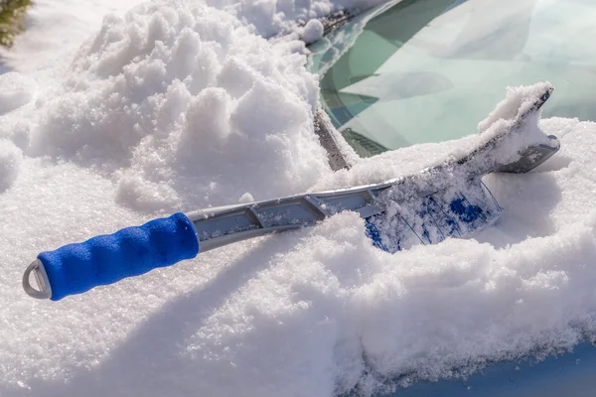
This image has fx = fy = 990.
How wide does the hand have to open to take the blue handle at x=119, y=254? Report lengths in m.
The span of the blue handle at x=119, y=254 from edge to edge is 0.031 m.
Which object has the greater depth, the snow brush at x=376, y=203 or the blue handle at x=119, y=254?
For the snow brush at x=376, y=203 versus the blue handle at x=119, y=254, the deeper object is the snow brush.
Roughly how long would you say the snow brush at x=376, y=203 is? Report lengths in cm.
Physically, the snow brush at x=376, y=203 is about 45.5 cm in length.
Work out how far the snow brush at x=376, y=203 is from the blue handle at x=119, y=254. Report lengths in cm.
The actual distance between the snow brush at x=376, y=203 and the blue handle at x=119, y=254 is close to 23.2 cm.
